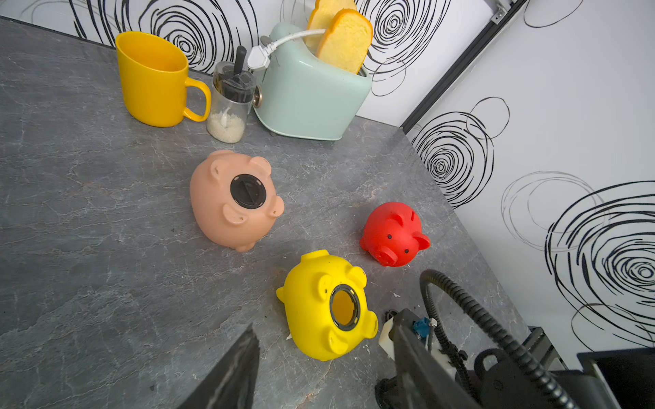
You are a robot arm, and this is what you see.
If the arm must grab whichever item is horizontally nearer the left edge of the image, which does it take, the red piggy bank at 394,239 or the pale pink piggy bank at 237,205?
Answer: the pale pink piggy bank
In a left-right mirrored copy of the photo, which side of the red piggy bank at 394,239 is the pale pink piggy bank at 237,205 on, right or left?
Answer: right
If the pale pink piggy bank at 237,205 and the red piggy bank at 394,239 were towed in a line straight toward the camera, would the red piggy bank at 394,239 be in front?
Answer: no
